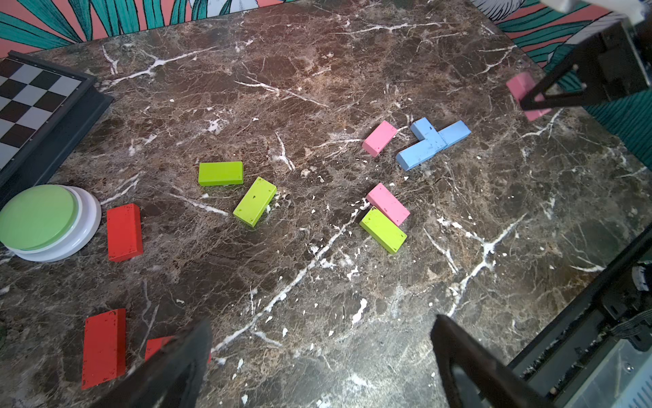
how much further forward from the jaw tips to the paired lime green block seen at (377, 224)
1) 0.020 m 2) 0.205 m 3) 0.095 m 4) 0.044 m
2) 0.205 m
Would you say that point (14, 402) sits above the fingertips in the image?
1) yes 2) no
2) no
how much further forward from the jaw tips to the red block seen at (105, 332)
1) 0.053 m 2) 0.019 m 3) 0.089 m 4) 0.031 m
3) 0.089 m
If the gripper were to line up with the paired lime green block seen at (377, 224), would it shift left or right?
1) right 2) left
1) right
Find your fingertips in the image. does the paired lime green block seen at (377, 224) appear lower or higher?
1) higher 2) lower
1) higher
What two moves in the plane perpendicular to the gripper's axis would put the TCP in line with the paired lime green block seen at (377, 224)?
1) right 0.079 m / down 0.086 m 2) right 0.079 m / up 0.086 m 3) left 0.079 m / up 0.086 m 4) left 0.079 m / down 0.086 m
1) right 0.079 m / down 0.086 m
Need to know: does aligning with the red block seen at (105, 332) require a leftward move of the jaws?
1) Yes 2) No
1) Yes
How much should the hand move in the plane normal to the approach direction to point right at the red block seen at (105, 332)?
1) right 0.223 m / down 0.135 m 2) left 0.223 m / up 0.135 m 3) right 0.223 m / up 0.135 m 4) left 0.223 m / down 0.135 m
4) left 0.223 m / down 0.135 m
